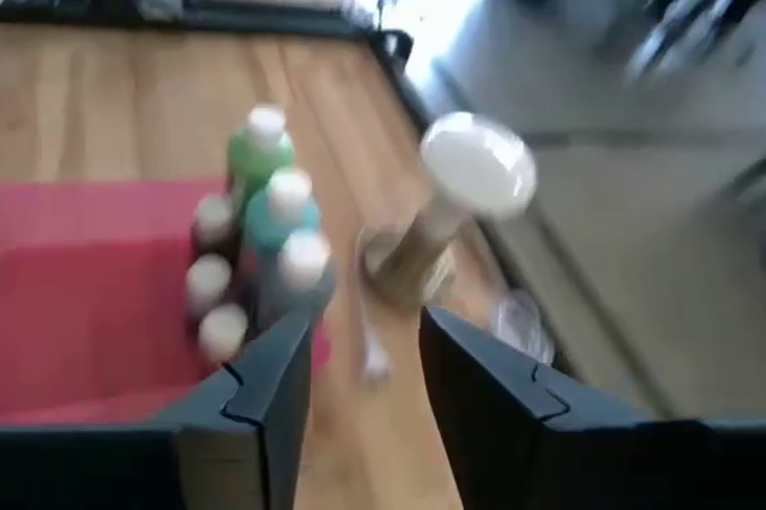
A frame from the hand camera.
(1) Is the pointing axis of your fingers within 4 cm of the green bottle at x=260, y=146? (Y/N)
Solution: N
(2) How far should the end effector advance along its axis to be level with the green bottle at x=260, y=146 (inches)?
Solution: 9.2 in
